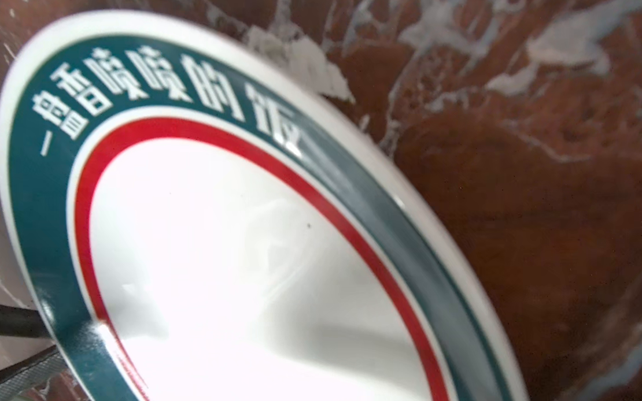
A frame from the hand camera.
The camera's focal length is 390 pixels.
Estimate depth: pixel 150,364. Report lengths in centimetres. About 14.5 centimetres.
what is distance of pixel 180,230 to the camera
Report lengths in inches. About 4.4 inches.
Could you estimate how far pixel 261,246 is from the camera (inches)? 3.8 inches or so.
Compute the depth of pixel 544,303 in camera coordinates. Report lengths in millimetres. Somewhere near 72 millimetres.
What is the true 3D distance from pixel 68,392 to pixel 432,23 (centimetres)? Straight line: 29.5 centimetres.
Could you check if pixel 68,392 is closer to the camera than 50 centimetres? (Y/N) Y
